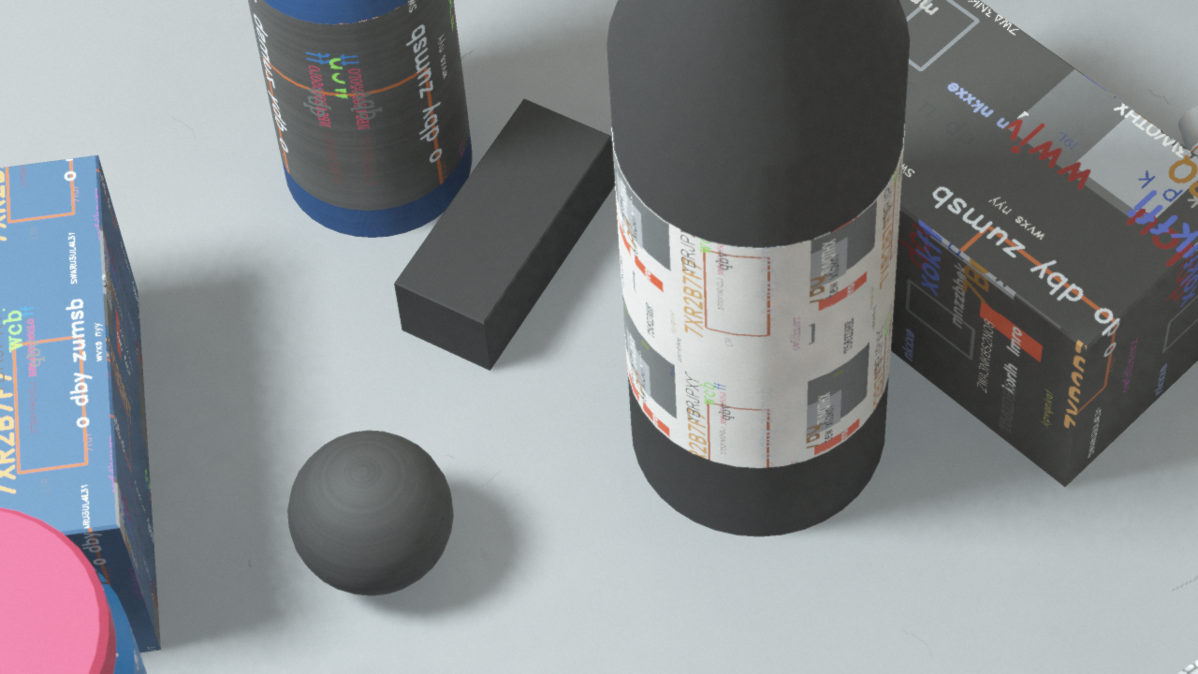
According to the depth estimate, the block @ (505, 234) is 0.982 m from the camera.
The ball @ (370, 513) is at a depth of 0.911 m.
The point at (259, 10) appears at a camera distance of 0.939 m.
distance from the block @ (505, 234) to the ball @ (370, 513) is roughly 0.113 m
